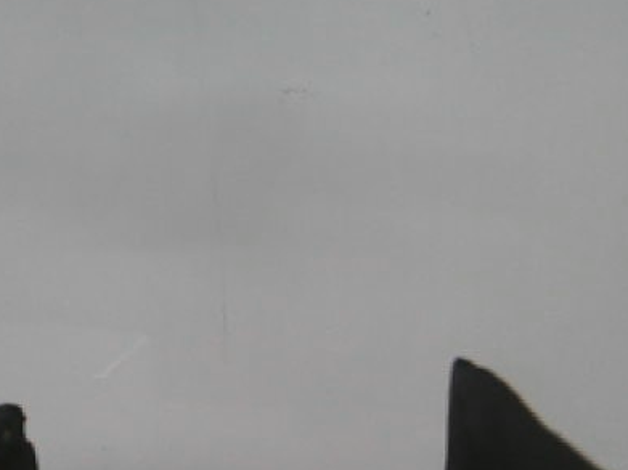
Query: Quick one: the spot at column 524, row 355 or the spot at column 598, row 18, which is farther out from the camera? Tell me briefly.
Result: The spot at column 524, row 355.
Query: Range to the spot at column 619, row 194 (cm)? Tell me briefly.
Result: Roughly 31.6 centimetres from the viewpoint.
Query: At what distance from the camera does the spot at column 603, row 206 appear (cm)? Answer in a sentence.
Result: The camera is 31.7 centimetres from the spot at column 603, row 206.
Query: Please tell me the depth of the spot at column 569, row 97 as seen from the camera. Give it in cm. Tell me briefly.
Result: Looks like 29.9 centimetres.
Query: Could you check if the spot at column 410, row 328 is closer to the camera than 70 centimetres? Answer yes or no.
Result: yes
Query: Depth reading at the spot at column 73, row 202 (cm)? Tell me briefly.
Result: About 30.3 centimetres from the camera.
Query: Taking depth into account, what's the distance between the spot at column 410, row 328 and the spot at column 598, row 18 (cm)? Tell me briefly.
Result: ~13.6 centimetres
